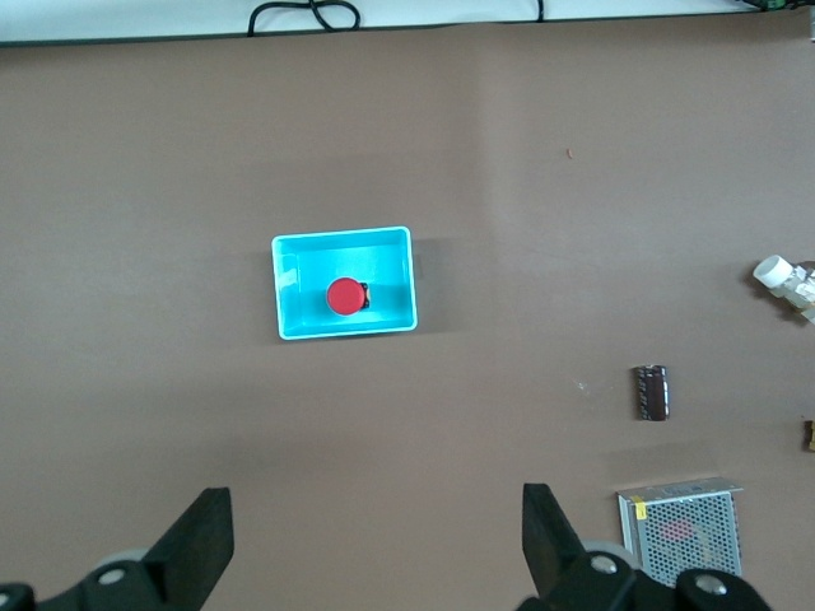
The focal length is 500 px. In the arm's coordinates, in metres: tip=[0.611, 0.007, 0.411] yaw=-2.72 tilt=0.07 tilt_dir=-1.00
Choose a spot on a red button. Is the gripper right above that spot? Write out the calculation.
Red button: at (347, 293)
Going straight down, the gripper lands at: (407, 357)
Gap right in the image ≈ -0.059 m
Gap up in the image ≈ 0.075 m
Image right, in the arm's axes = (cos(yaw), sin(yaw)) = (cos(-2.72), sin(-2.72)) = (-0.912, -0.409)
Image up, in the arm's axes = (-sin(yaw), cos(yaw)) = (0.409, -0.912)
Move = gap right × image right + gap up × image up = -0.059 × (-0.912, -0.409) + 0.075 × (0.409, -0.912) = (0.084, -0.044) m
Target = tip + move = (0.611, 0.007) + (0.084, -0.044) = (0.695, -0.037) m
Distance to move = √(0.084² + (-0.044)²) = 0.095 m
Lined up (within 0.02 m)? 0.095 ≥ 0.02, so no
